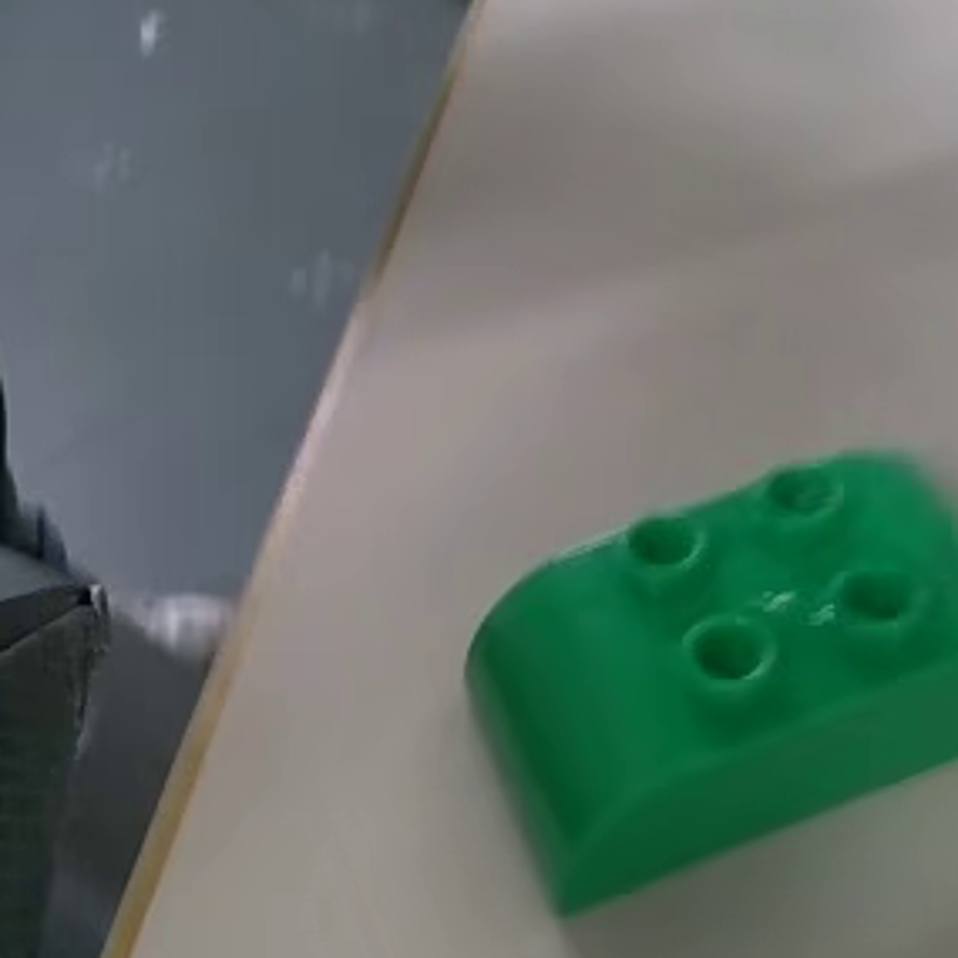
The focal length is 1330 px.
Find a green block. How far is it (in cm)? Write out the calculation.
Position in the image: (778, 650)
Edges: (687, 508), (810, 810)
Size in the image = sqrt((810 - 687)^2 + (810 - 508)^2) = 326 px
Physical size: about 3.4 cm
Depth = focal length * physical size / size in the image = 1330 * 3.4 / 326 = 13.9 cm
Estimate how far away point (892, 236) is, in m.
0.20
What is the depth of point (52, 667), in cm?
8.9
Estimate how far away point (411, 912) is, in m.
0.14
